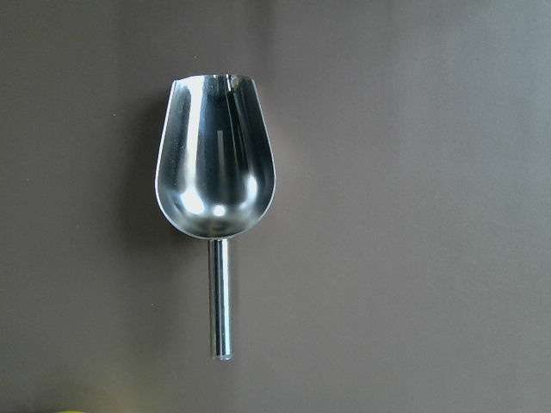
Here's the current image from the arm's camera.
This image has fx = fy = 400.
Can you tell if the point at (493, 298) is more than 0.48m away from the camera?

Nope

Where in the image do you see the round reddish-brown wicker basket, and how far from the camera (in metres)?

I don't see any round reddish-brown wicker basket in this image.

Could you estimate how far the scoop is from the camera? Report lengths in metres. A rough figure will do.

0.34m

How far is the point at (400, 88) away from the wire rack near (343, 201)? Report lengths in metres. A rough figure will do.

I don't see a wire rack.

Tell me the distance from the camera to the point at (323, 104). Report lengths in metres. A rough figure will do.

0.35m

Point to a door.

I don't see the door anywhere in the frame.

